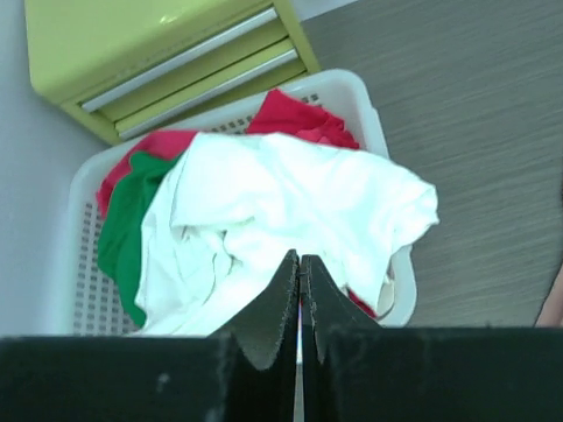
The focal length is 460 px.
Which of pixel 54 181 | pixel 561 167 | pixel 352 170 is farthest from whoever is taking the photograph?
pixel 54 181

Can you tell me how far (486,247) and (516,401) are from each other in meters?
0.43

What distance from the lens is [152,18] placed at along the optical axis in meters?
0.46

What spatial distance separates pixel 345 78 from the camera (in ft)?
1.43

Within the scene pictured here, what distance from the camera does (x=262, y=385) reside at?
4.6 centimetres

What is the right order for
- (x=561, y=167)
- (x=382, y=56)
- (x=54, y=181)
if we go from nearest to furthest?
(x=561, y=167), (x=54, y=181), (x=382, y=56)

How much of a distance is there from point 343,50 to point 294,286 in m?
0.54

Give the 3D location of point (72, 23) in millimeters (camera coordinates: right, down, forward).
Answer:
(-219, -197, 491)

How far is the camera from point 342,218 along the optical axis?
366 mm

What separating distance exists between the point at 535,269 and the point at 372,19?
15.04 inches

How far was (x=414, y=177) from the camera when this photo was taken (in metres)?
0.35

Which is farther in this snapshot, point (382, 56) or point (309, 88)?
point (382, 56)

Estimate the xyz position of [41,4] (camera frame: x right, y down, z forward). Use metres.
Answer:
(-0.263, -0.228, 0.515)

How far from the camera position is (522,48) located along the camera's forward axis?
492mm

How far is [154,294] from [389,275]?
21.4cm

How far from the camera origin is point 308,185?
0.38 meters

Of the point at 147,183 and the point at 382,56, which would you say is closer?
the point at 147,183

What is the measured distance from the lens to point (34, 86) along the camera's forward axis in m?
0.48

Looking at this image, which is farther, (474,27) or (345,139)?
(474,27)

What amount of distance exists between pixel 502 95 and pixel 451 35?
10.9 cm

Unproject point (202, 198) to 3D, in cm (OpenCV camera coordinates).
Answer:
(-6.2, -1.0, 37.0)

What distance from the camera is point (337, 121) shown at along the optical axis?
460 mm

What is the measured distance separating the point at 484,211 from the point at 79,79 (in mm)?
434
